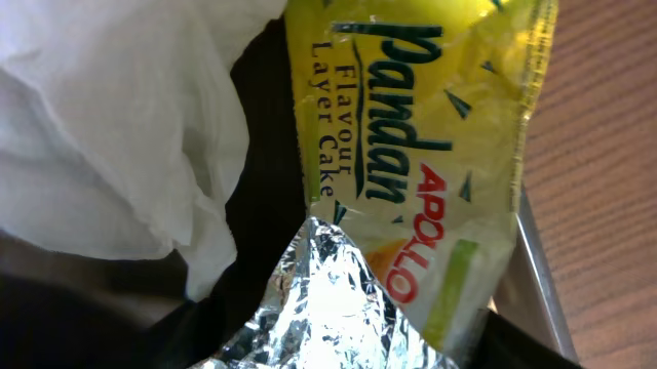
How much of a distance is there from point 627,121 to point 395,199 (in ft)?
0.27

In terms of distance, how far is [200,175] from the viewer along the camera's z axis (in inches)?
2.98

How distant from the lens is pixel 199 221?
75 millimetres

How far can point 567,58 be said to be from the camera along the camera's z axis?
93 millimetres

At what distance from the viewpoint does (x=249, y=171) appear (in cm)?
9.5

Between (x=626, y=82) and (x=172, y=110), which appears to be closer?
(x=172, y=110)

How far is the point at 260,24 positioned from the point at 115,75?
3.2cm

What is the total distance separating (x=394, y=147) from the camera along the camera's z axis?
7.3cm

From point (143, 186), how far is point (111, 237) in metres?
0.01

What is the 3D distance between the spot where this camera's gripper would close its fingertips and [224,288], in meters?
0.03

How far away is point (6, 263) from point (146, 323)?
0.140 ft

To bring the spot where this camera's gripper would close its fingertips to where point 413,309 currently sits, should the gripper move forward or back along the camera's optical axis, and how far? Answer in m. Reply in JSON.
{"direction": "back", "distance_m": 0.023}

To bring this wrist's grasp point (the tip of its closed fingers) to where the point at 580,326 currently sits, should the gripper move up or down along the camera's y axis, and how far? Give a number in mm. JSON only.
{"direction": "down", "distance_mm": 18}

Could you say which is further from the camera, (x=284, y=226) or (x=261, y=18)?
(x=284, y=226)

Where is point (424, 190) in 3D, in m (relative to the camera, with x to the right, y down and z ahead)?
(0.020, 0.001, 0.073)

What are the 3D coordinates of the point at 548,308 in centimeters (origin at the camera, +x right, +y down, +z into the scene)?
(7.3, 4.1, 11.1)

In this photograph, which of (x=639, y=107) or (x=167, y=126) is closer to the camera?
(x=167, y=126)

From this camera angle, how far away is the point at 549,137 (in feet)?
0.33

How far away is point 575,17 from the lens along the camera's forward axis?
90 millimetres

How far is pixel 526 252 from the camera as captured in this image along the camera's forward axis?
0.324 ft

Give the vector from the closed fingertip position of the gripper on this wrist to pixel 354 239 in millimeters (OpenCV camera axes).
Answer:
(6, -22, -21)

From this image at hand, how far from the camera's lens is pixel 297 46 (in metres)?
0.08

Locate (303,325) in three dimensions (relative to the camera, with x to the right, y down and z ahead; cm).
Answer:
(-0.6, 2.9, 7.0)

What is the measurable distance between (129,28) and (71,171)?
0.099ft

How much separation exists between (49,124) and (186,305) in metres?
0.05
